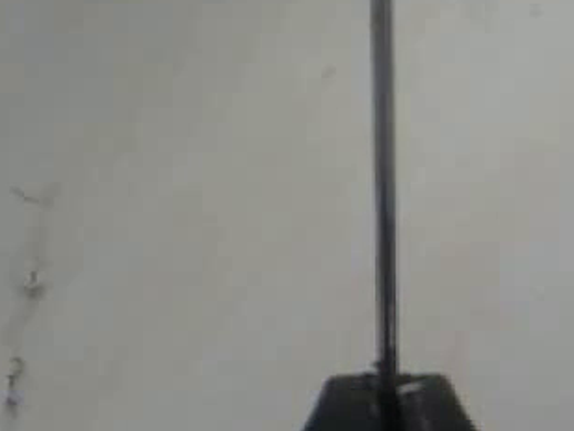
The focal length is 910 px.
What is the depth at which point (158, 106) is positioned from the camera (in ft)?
0.753

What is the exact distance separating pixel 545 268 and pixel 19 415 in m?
0.136

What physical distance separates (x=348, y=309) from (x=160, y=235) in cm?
5.0

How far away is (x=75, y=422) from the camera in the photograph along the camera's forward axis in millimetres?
235

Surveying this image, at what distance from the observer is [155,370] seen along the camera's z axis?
0.234m

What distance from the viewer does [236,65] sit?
0.228 m

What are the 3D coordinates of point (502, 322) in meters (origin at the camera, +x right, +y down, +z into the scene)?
(0.055, 0.028, 0.232)

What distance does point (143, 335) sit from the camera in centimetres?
23.4

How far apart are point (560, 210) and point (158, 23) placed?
0.111m

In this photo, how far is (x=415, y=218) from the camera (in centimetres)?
23.0

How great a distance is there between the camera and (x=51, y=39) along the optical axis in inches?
9.01

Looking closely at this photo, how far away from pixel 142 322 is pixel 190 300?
0.043 ft

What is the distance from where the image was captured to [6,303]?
0.766 ft

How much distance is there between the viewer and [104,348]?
23.4 cm

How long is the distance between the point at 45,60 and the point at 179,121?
3.5cm

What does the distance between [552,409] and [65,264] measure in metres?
0.129

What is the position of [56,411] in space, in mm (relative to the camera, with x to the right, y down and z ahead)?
(-56, 48, 235)

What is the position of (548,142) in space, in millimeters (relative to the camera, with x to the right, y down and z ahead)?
(67, -19, 228)
